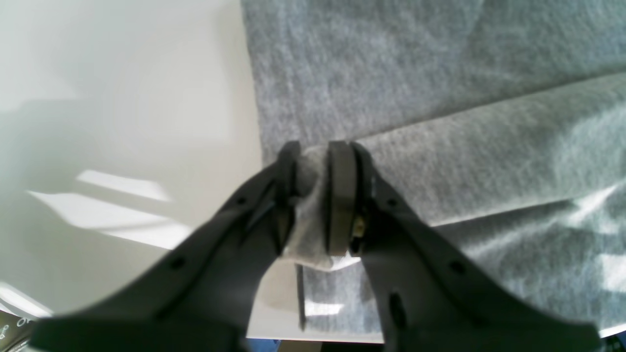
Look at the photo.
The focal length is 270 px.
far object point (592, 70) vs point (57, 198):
point (57, 198)
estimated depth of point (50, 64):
19.7 cm
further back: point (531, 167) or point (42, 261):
point (42, 261)
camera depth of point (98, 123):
19.1 cm
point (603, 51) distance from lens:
11.4 cm
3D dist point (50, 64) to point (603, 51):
34.0 cm
